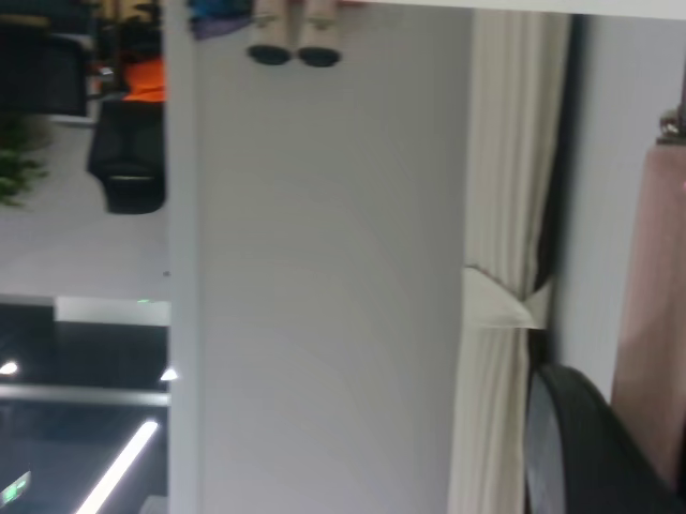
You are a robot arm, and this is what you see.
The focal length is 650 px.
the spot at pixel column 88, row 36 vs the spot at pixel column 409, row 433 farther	the spot at pixel column 88, row 36
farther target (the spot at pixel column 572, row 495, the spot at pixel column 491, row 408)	the spot at pixel column 491, row 408
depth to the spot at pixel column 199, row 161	4.6 feet
